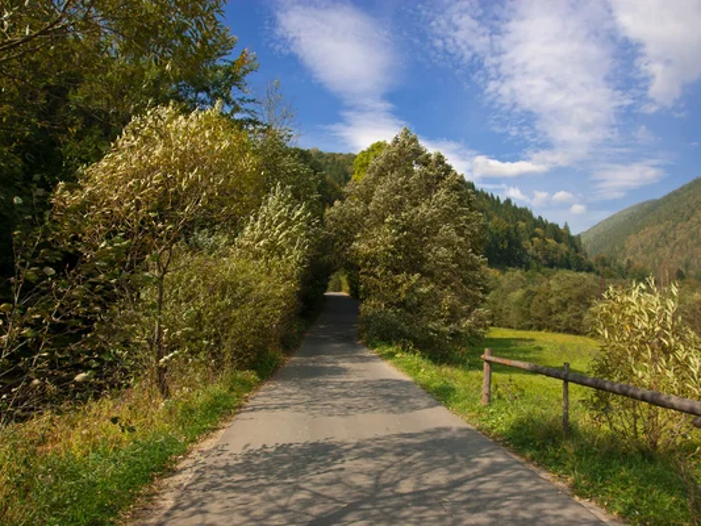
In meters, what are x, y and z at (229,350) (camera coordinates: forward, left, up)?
(10.77, 2.62, -1.89)

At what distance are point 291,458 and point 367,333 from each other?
51.6 ft

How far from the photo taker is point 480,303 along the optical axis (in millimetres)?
25686

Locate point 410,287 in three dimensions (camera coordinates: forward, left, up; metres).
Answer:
(21.25, -2.57, -1.04)

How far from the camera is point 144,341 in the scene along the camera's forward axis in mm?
7744

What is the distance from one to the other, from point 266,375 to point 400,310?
372 inches

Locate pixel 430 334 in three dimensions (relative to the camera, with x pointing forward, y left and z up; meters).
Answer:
(19.80, -3.18, -2.84)

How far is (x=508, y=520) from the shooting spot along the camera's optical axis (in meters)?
3.90

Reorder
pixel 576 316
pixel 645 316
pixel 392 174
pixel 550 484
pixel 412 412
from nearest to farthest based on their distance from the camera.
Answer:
pixel 550 484, pixel 645 316, pixel 412 412, pixel 392 174, pixel 576 316

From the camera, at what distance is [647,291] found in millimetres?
6526

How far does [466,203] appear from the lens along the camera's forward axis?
27.6m

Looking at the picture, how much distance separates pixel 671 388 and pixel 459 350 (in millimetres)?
16657

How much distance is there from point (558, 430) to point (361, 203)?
1967cm

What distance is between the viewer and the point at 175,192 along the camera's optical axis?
336 inches

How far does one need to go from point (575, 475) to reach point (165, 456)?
4.23m

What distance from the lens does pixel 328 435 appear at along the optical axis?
658 cm

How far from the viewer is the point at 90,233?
6874 millimetres

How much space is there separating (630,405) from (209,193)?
681 cm

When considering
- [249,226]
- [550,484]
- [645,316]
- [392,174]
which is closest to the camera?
[550,484]

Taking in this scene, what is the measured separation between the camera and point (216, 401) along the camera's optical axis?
8.25 meters

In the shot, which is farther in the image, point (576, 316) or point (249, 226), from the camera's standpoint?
point (576, 316)

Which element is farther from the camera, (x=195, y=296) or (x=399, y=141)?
(x=399, y=141)

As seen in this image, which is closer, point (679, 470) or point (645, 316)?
point (679, 470)
